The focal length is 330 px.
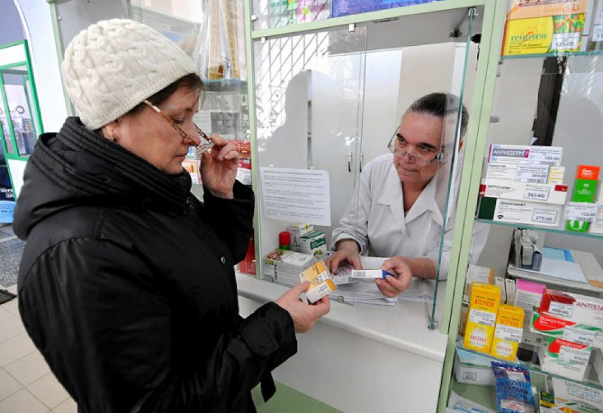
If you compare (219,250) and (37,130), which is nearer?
(219,250)

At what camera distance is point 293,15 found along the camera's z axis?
1.13 m

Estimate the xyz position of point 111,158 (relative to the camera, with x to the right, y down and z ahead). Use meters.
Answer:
(-0.42, -0.11, 0.72)

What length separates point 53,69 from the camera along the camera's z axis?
10.9 feet

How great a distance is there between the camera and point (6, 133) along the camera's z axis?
15.9 ft

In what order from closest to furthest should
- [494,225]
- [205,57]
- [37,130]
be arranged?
[494,225] < [205,57] < [37,130]

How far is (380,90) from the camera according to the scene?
181 centimetres

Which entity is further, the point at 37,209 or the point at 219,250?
the point at 219,250

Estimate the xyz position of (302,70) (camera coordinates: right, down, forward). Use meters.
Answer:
(0.00, -0.57, 1.36)

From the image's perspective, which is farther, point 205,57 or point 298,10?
point 205,57

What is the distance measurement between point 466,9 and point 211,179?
3.12 ft

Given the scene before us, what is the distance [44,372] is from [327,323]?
2.46 m

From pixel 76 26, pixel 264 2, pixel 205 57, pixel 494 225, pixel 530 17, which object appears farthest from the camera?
pixel 76 26

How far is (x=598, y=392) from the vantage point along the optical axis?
101cm

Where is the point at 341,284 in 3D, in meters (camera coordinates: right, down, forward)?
(0.16, 0.31, 1.30)

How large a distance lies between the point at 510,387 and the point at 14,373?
3134 mm

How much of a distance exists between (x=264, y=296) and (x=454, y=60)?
123 centimetres

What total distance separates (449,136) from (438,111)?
1.20ft

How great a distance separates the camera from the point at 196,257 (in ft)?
2.73

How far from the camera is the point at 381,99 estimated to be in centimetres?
183

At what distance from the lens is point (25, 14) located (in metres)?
3.50

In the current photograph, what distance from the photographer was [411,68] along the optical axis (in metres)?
1.65

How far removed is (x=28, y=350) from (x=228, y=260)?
2729 millimetres
